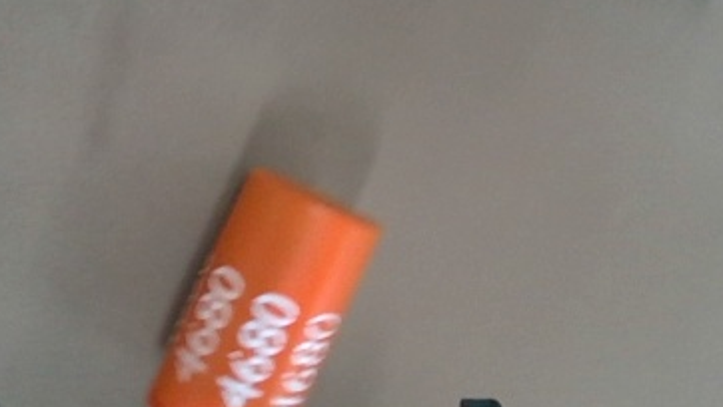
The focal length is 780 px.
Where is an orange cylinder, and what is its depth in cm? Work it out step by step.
Pixel: (288, 260)
Edge pixels: (194, 292), (326, 353)
Span in pixels = √((326 − 194)² + (353 − 292)²) = 145 px
Physical span ≈ 4.4 cm
Depth = focal length × physical span / span in pixels = 780 × 4.4 / 145 = 23.7 cm
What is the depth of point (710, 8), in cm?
30.3
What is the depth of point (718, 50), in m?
0.307
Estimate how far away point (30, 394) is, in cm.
24.7
